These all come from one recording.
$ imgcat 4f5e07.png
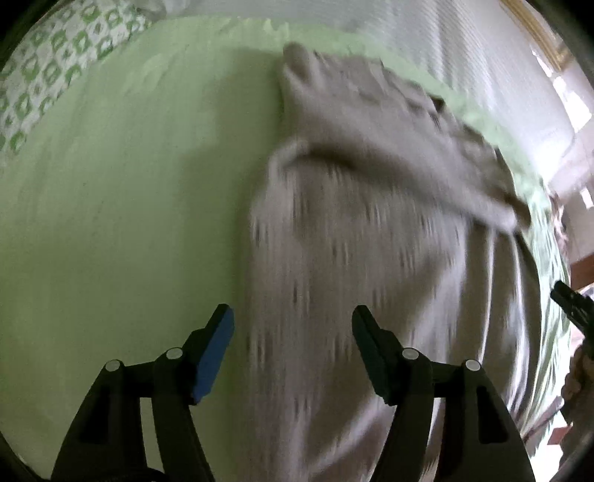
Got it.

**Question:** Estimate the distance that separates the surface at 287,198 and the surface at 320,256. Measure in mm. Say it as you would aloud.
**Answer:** sixty-three millimetres

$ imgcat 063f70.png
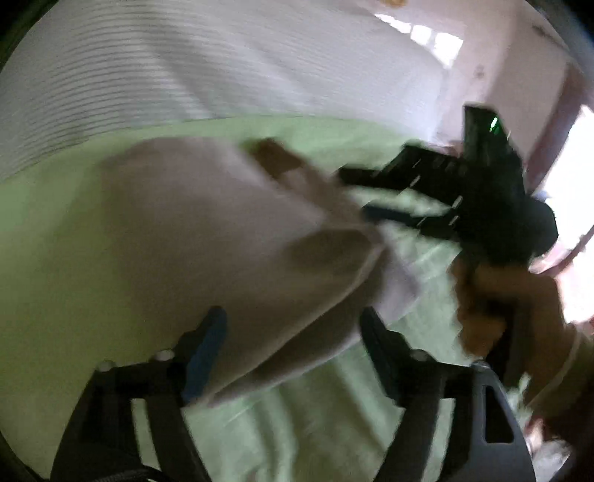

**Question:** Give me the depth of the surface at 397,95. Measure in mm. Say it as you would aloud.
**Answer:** four hundred fifty millimetres

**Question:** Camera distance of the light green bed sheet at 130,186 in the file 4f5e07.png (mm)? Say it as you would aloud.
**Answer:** one hundred eighty-eight millimetres

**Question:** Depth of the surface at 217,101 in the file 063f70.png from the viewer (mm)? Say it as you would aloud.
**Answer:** three hundred eleven millimetres

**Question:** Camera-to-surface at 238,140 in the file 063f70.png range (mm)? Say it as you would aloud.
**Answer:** three hundred forty-four millimetres

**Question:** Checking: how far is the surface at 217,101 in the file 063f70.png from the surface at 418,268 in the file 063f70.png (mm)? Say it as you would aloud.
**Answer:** four hundred thirteen millimetres

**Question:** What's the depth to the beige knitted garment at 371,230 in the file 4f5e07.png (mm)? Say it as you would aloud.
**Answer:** two hundred twenty-four millimetres

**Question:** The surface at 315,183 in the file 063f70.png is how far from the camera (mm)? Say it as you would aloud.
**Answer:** two hundred ninety-one millimetres

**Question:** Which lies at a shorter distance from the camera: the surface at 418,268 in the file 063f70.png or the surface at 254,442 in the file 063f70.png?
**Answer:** the surface at 254,442 in the file 063f70.png

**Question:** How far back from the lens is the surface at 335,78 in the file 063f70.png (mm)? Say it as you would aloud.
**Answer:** three hundred fifty-nine millimetres

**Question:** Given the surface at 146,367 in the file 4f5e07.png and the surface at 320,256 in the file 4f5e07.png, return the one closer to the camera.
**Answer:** the surface at 146,367 in the file 4f5e07.png

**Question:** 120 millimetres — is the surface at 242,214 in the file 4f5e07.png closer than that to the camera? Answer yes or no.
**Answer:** no

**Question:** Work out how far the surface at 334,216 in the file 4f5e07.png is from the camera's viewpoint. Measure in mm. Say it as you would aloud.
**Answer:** two hundred sixteen millimetres

